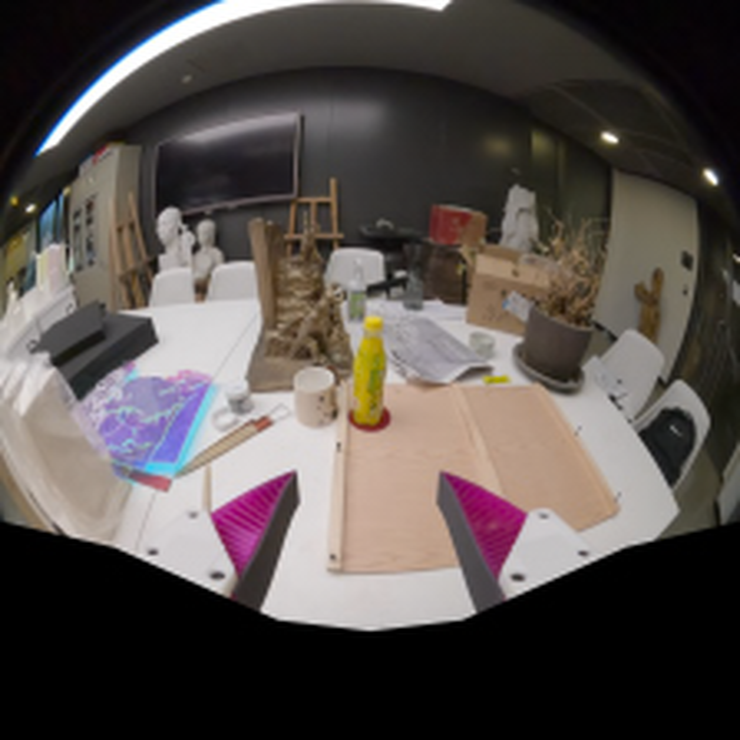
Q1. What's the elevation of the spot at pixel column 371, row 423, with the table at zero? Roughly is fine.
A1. 15 mm

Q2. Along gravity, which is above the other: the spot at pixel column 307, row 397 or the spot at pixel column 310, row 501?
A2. The spot at pixel column 307, row 397

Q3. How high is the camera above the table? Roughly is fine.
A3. 430 mm

